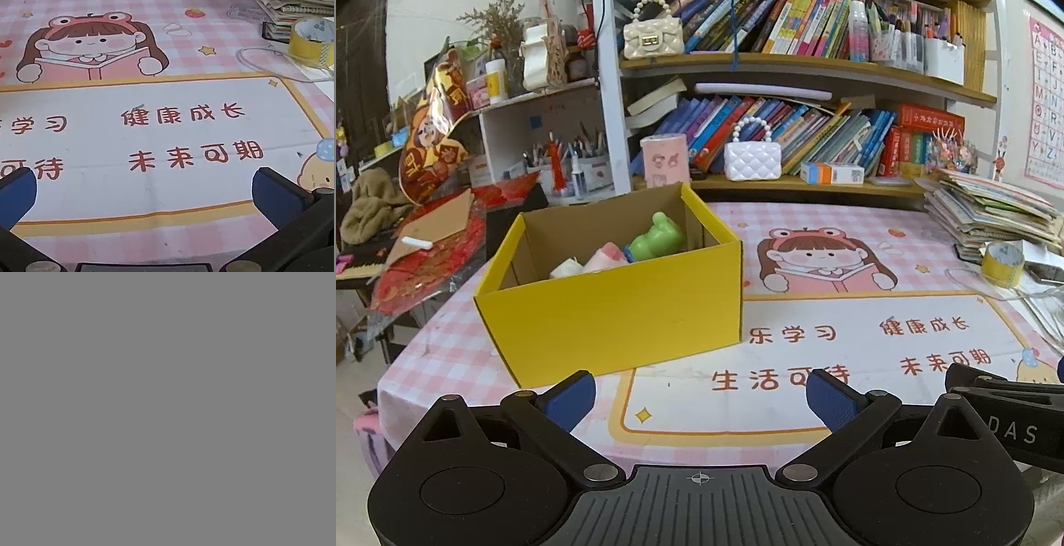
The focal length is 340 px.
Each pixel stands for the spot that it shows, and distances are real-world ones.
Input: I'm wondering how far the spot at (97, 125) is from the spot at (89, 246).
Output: 140mm
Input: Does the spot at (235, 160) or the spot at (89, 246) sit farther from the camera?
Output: the spot at (235, 160)
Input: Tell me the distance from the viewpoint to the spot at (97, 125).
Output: 350mm
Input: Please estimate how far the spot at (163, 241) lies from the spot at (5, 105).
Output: 238mm
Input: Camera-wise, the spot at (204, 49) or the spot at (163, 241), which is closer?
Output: the spot at (163, 241)
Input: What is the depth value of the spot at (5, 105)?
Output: 360mm
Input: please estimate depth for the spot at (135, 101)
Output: 383mm
